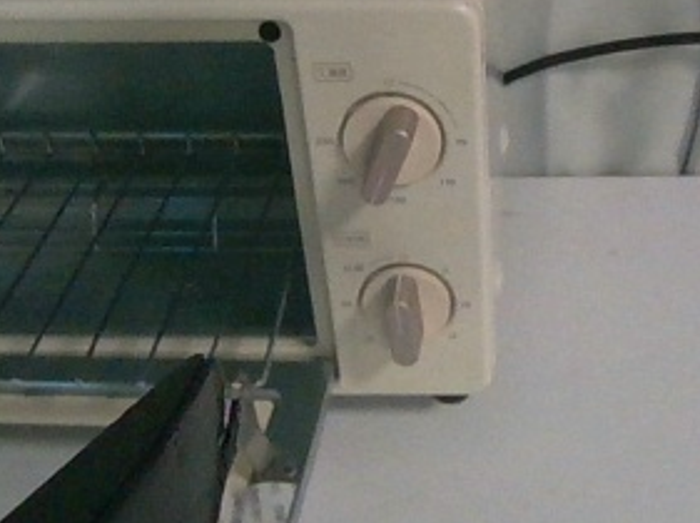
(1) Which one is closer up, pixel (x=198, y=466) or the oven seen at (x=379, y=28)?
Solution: pixel (x=198, y=466)
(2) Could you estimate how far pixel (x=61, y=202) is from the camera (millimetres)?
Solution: 534
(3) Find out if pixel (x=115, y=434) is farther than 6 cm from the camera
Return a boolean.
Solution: True
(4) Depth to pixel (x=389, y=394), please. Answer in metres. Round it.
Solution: 0.46
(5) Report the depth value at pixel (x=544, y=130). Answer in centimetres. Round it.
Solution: 58
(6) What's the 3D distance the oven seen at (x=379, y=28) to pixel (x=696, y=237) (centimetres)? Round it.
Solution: 29
